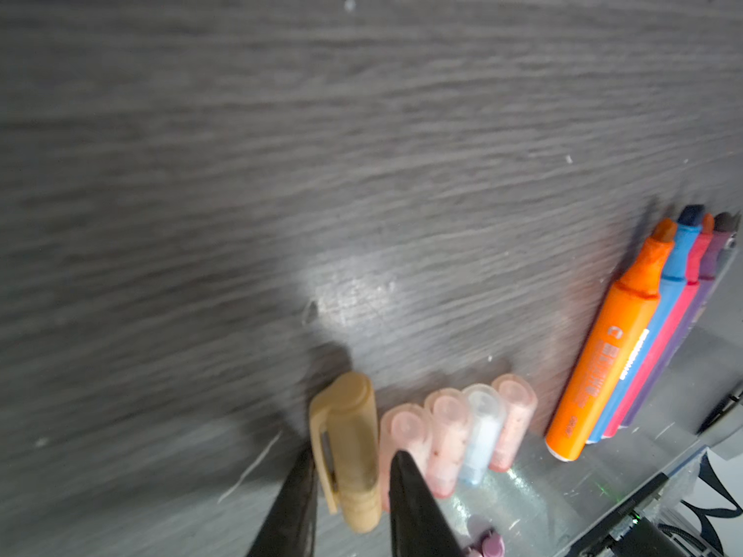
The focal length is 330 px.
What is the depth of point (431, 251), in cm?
8.0
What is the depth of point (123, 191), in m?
0.048
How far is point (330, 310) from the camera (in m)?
0.075
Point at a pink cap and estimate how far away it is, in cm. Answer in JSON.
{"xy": [446, 403], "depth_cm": 10.6}
